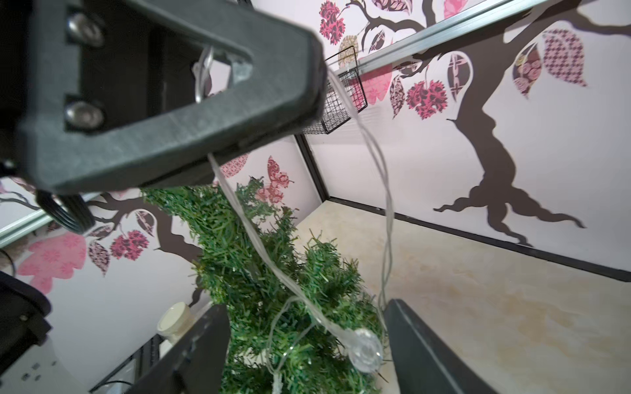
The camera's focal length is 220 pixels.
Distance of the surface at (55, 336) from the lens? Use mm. Roughly 567 mm from the viewpoint.
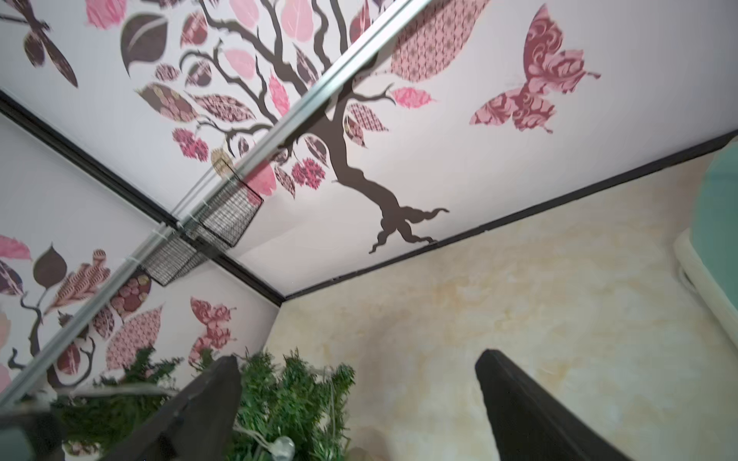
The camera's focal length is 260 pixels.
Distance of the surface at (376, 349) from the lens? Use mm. Roughly 566 mm from the viewpoint.
